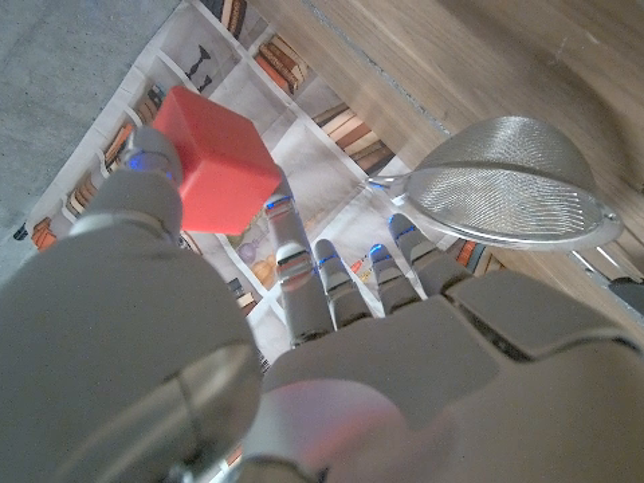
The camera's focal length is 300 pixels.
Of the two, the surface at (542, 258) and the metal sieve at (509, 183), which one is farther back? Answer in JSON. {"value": "surface at (542, 258)"}
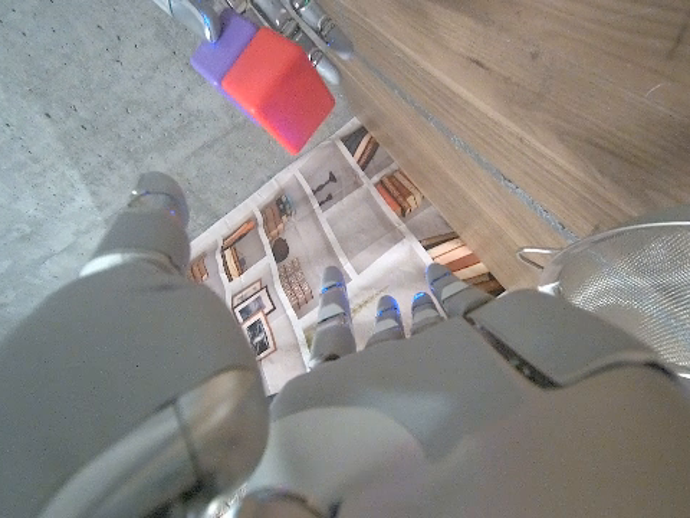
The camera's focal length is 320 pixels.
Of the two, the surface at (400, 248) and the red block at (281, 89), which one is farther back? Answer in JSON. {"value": "surface at (400, 248)"}
